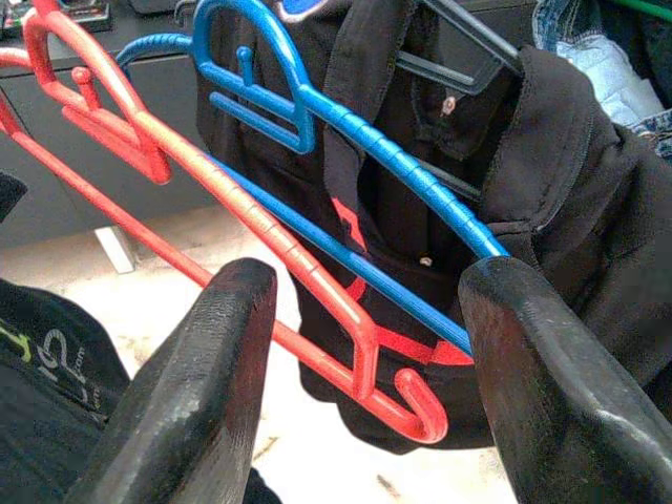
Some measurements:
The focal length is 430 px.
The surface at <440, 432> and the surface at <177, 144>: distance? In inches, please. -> 5.9
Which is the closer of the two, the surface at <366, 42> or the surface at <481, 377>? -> surface at <481, 377>
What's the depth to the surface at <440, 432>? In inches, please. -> 6.3
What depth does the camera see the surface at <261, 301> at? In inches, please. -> 3.3
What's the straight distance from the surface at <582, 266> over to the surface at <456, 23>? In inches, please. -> 5.2
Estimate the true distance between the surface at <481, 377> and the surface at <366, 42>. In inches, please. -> 6.9
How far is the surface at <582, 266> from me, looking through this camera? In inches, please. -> 8.0
